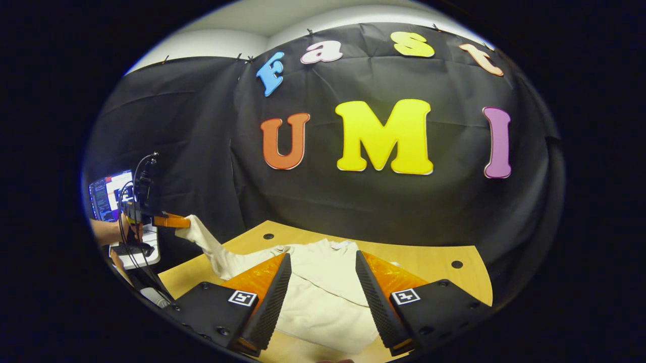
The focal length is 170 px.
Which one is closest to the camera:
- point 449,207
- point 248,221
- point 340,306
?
point 340,306

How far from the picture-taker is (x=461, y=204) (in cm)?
43.4

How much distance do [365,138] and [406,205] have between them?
1.057 feet

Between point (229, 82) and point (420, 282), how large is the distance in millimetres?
1399

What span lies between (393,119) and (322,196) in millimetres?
461

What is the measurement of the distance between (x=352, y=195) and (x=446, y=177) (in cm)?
37.8

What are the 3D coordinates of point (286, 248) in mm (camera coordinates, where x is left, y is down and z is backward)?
(148, 285, -593)

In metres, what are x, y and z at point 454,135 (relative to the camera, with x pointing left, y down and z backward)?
(-0.459, -0.201, -0.395)

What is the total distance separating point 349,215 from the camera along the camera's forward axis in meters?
0.665

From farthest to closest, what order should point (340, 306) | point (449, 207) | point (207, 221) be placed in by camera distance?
point (207, 221) > point (449, 207) > point (340, 306)

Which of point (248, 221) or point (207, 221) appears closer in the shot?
point (207, 221)

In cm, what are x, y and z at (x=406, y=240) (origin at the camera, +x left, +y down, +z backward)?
(-34.4, 25.8, -57.6)

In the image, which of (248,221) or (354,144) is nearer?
(354,144)

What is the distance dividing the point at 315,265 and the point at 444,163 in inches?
23.70

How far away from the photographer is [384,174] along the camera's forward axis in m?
0.556

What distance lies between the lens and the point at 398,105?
1.534 feet

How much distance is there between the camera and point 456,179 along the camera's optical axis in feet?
1.401

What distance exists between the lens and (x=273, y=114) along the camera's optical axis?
72.8 centimetres

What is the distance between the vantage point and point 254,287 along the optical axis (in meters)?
0.080

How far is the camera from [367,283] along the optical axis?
96 mm

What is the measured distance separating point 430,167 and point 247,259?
2.574 feet

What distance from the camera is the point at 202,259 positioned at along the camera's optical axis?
0.501m

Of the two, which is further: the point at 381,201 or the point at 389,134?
the point at 381,201
